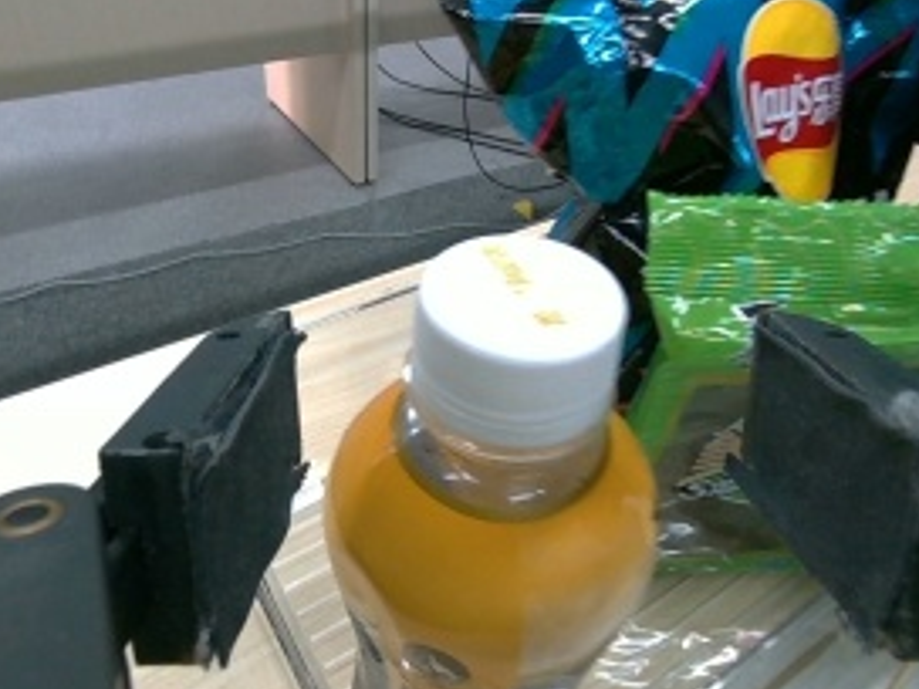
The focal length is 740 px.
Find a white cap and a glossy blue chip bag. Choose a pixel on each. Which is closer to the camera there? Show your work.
White cap: pixel (511, 363), depth: about 9.5 cm
Glossy blue chip bag: pixel (697, 48), depth: about 17.8 cm
Compare the depths: 9.5 < 17.8
Closer: white cap
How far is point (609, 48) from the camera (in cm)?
17.6
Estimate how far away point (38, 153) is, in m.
1.778
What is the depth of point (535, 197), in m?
1.808
